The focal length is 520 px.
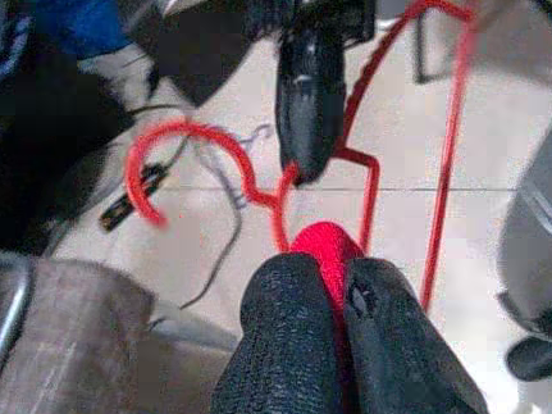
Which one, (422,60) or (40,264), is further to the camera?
(422,60)

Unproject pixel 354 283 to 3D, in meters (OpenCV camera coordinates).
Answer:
(0.012, 0.012, 0.077)

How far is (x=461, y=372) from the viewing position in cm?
6.3

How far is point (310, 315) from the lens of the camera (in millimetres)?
70

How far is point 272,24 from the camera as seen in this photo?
0.275m

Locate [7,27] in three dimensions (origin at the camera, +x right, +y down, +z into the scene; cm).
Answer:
(-65.0, -43.1, 128.7)

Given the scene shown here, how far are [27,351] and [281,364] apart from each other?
2.572 feet

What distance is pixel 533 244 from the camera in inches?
15.67

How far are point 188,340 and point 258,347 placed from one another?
107.4cm

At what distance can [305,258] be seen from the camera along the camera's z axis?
87 millimetres

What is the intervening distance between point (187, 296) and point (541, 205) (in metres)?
0.920

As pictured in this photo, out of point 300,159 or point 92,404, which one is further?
point 92,404

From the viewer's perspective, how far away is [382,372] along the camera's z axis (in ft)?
0.198

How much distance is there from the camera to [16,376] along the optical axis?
0.721 metres

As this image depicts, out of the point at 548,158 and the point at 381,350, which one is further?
the point at 548,158

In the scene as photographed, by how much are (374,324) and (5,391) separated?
2.615ft

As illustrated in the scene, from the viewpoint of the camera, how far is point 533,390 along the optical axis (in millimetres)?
775

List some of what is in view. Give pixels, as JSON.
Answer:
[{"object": "red hanger", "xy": [452, 126]}]
